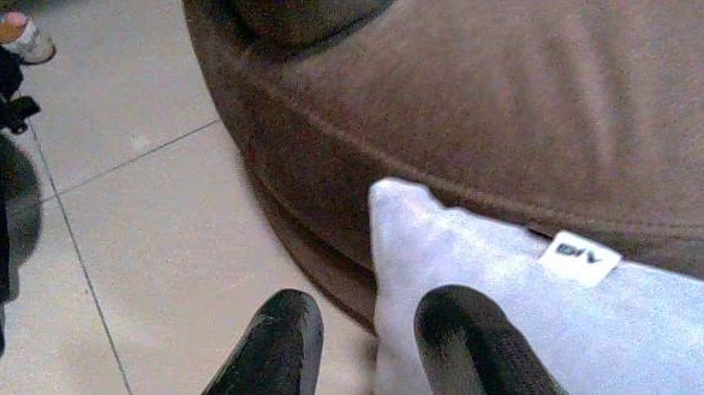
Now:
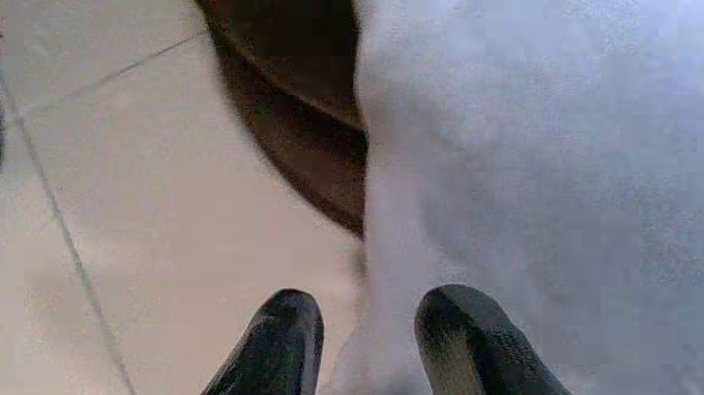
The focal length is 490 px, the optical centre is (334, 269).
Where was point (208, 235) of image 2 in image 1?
[229, 317]
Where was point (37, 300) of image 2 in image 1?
[72, 370]
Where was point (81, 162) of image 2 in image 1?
[113, 239]
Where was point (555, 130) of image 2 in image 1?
out of view
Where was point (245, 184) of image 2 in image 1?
[263, 269]
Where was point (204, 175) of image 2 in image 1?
[226, 259]
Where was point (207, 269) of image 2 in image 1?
[227, 349]
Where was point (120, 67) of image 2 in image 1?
[150, 147]
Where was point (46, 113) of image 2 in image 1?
[81, 188]
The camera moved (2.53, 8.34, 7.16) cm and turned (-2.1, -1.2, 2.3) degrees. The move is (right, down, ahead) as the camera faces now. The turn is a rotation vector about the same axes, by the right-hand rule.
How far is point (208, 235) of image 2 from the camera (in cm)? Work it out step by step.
In image 1: (229, 317)
Lens distortion: small
Corrected for the turn = (229, 317) rotated by (2.1, 1.2, -2.3) degrees = (242, 303)
Parallax in y = 303 - 235 = 68 px
Pixels from centre = 303 - 269 = 34 px
Depth = (focal length · move down - pixels from centre · move ahead) / parallax = (490 · 8.34 - 34 · 7.16) / 68 = (4086.6 - 243.44) / 68 = 3843.16 / 68 = 56.5 cm
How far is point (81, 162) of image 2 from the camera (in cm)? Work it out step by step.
In image 1: (113, 239)
Lens distortion: small
Corrected for the turn = (113, 239) rotated by (2.1, 1.2, -2.3) degrees = (123, 230)
Parallax in y = 230 - 162 = 68 px
Pixels from centre = 230 - 269 = -39 px
Depth = (focal length · move down - pixels from centre · move ahead) / parallax = (490 · 8.34 - (-39) · 7.16) / 68 = (4086.6 - (-279.24)) / 68 = 4365.84 / 68 = 64.2 cm
